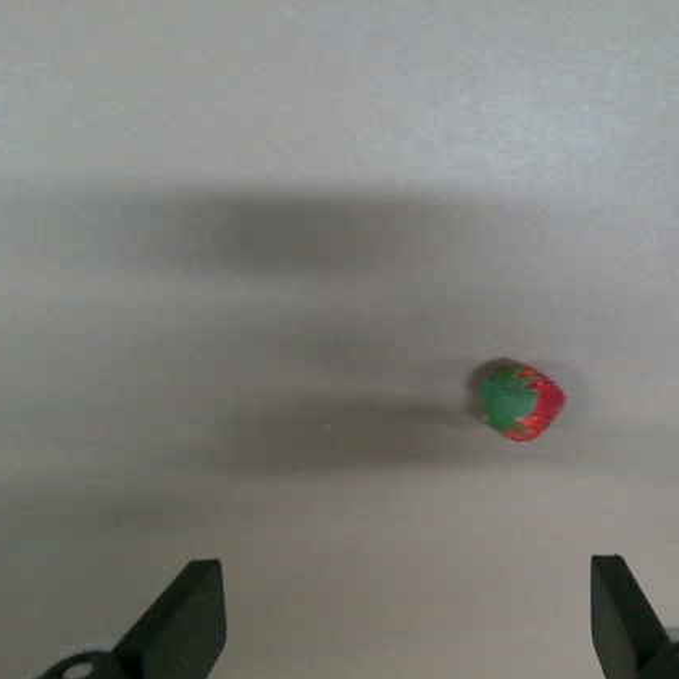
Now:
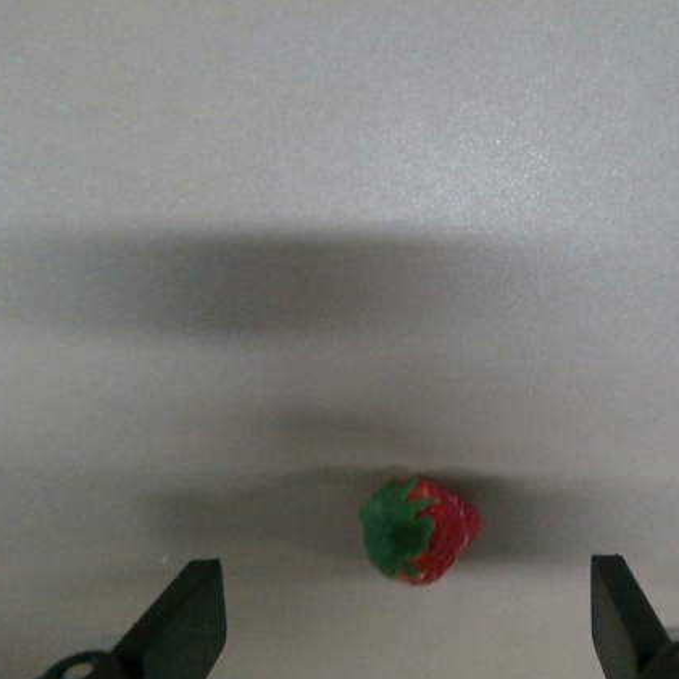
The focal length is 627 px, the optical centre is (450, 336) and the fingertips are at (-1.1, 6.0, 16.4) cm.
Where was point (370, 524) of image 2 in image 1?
[487, 393]
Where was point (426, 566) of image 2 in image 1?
[529, 426]
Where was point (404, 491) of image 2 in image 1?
[515, 371]
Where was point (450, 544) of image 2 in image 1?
[547, 411]
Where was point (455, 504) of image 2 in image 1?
[551, 383]
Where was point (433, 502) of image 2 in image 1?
[536, 380]
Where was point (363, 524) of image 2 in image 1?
[482, 393]
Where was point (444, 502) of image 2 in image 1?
[544, 380]
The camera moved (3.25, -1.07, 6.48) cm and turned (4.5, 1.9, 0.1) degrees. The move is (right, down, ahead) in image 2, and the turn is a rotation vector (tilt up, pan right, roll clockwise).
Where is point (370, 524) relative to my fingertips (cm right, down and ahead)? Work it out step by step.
Match in image 1: (487, 393)
Lens distortion: small
With the camera's turn undone = (487, 393) rotated by (-4.5, -1.9, -0.1) degrees = (467, 443)
Disparity in x = 467 - 370 = 97 px
Pixels from centre = 467 - 450 = 17 px
Depth = (focal length * move right - pixels from centre * move ahead) / disparity = (627 * 3.25 - 17 * 6.48) / 97 = (2037.75 - 110.16) / 97 = 1927.59 / 97 = 19.9 cm
Right of the camera = (x - centre x) * depth / focal length = (370 - 450) * 19.9 / 627 = -2.5 cm
Down from the camera = (y - centre y) * depth / focal length = (524 - 336) * 19.9 / 627 = 6.0 cm
Offset = (right, down, depth) - fingertips = (-2.5, 6.0, 19.9) - (-1.1, 6.0, 16.4) = (-1.4, 0.0, 3.5) cm
Between the fingers? no
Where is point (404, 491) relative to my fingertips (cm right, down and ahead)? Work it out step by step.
Match in image 1: (515, 371)
Lens distortion: small
With the camera's turn undone = (515, 371) rotated by (-4.5, -1.9, -0.1) degrees = (495, 420)
Disparity in x = 495 - 404 = 91 px
Pixels from centre = 495 - 450 = 45 px
Depth = (focal length * move right - pixels from centre * move ahead) / disparity = (627 * 3.25 - 45 * 6.48) / 91 = (2037.75 - 291.6) / 91 = 1746.15 / 91 = 19.2 cm
Right of the camera = (x - centre x) * depth / focal length = (404 - 450) * 19.2 / 627 = -1.4 cm
Down from the camera = (y - centre y) * depth / focal length = (491 - 336) * 19.2 / 627 = 4.7 cm
Offset = (right, down, depth) - fingertips = (-1.4, 4.7, 19.2) - (-1.1, 6.0, 16.4) = (-0.3, -1.3, 2.8) cm
Between the fingers? no
